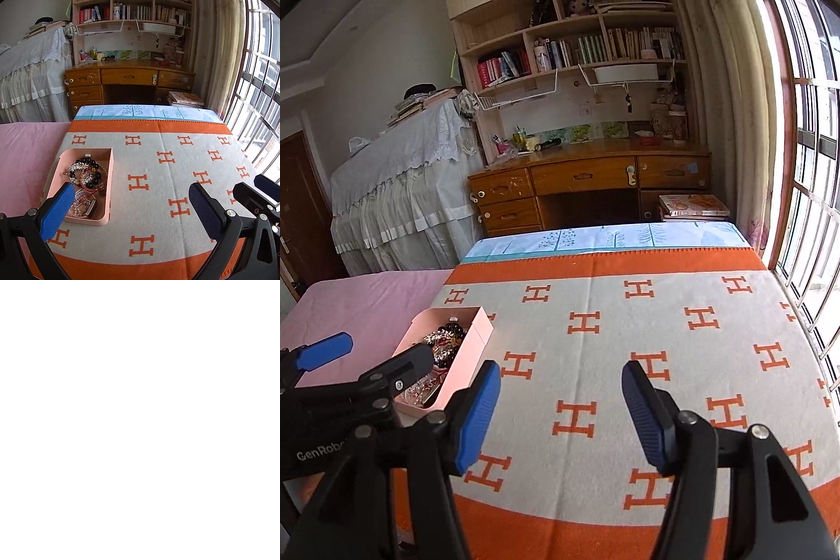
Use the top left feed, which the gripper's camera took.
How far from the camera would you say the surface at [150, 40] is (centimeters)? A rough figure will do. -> about 126 cm
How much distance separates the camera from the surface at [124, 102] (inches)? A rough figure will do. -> about 59 in
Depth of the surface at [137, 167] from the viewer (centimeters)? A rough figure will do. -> about 35 cm
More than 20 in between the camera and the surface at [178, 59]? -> yes
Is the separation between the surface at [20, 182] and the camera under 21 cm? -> no
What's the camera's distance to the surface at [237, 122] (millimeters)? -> about 859 mm
